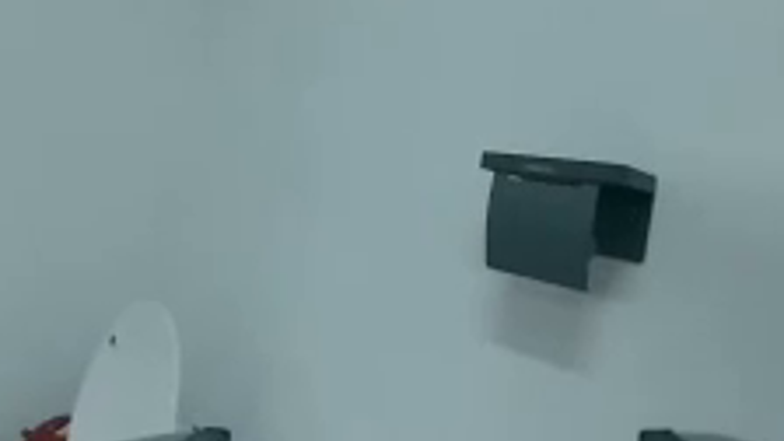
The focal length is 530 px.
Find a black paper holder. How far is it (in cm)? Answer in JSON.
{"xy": [565, 215], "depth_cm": 52.9}
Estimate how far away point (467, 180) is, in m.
0.742
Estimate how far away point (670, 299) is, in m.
0.545
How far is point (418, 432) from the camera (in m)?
0.739
